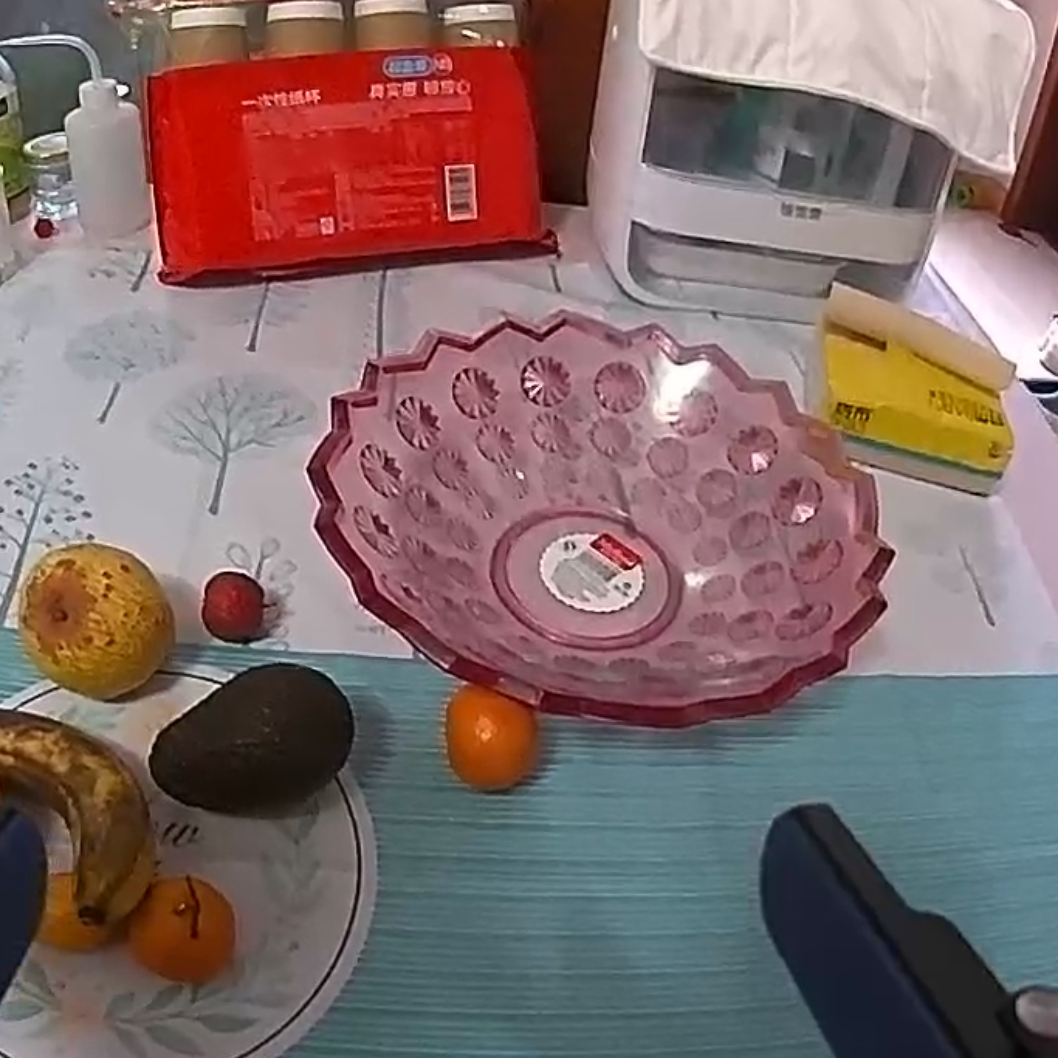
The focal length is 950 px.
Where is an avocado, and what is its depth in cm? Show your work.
Pixel: (253, 736)
Edge pixels: (184, 806), (339, 688)
Apparent size = sqrt((339 - 184)**2 + (806 - 688)**2) = 195 px
Physical size ~ 7.9 cm
Depth = focal length * physical size / apparent size = 950 * 7.9 / 195 = 38.5 cm
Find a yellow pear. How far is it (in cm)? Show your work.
Pixel: (93, 618)
Edge pixels: (30, 565), (158, 673)
Apparent size = sqrt((158 - 30)**2 + (673 - 565)**2) = 167 px
Physical size ~ 7.4 cm
Depth = focal length * physical size / apparent size = 950 * 7.4 / 167 = 42.1 cm
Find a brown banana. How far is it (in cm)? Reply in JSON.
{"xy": [76, 781], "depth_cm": 35.0}
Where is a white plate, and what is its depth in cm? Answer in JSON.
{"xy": [278, 967], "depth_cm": 33.4}
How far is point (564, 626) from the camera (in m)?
0.455
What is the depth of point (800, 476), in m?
0.468
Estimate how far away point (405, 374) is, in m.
0.493
